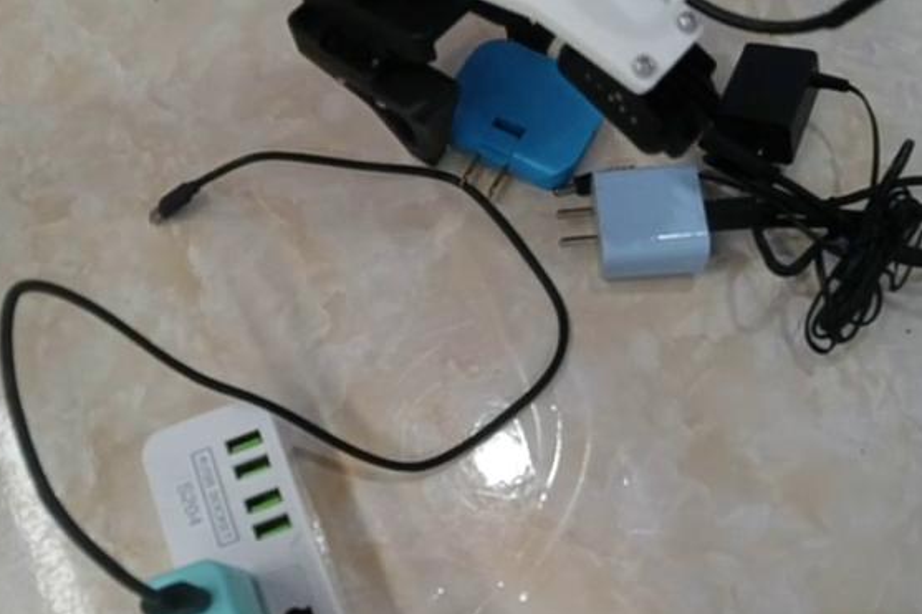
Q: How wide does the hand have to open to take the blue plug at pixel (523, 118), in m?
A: 0.067 m.
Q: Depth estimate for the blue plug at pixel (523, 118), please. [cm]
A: 35.4 cm.
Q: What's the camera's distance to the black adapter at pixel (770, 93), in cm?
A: 34.7 cm.
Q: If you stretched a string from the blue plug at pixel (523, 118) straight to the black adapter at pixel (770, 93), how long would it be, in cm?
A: 10.8 cm.
